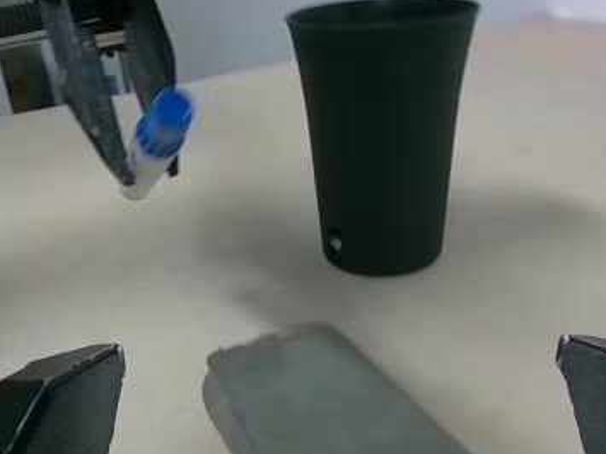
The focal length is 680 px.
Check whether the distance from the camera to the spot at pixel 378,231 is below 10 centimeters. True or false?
false

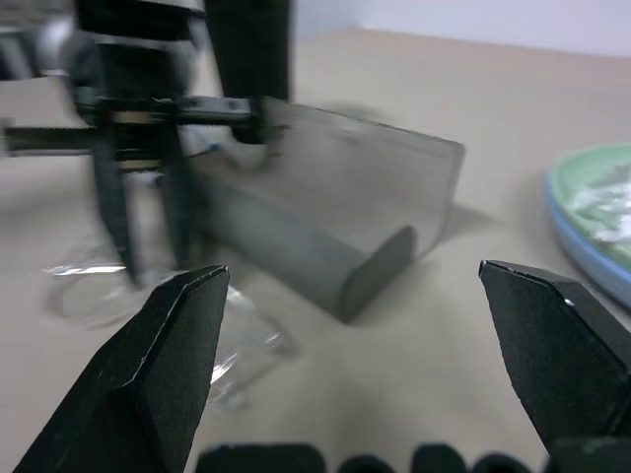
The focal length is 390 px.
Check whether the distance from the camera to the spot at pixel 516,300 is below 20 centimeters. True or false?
true

